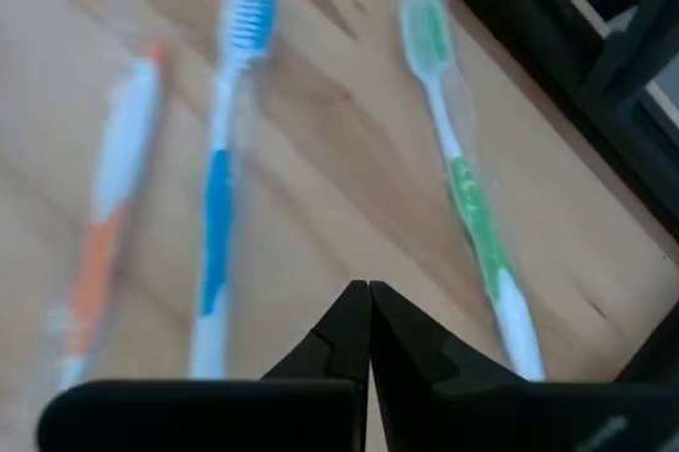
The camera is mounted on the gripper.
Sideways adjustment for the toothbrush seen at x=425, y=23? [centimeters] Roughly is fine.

3 to the right

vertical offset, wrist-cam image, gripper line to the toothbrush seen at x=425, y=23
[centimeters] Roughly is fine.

8 up

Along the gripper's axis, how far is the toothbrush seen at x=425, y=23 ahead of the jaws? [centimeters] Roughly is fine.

9

